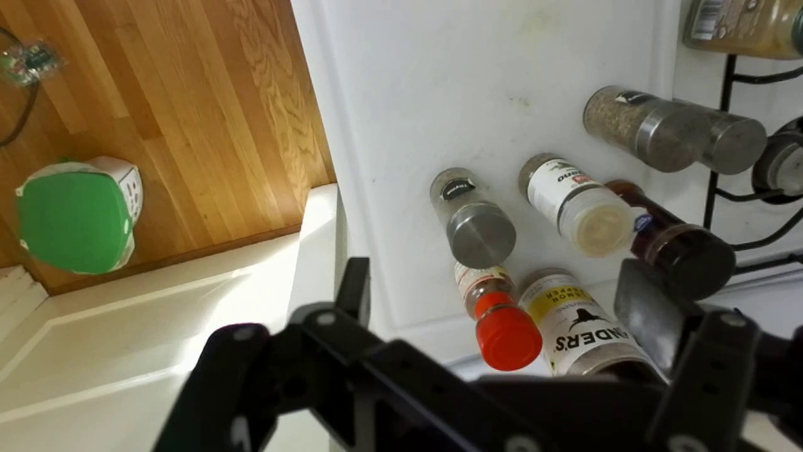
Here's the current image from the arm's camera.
Q: Find which of the green-lidded bin at <72, 216> and the silver-capped bottle at <471, 216> lies farther from the camera.
A: The green-lidded bin.
Q: Jaw opening for the silver-capped bottle at <471, 216>?
A: 3.9 cm.
Q: Estimate how far the silver-capped bottle at <471, 216> lies from the green-lidded bin at <72, 216> in the physical scene.
A: 117.5 cm.
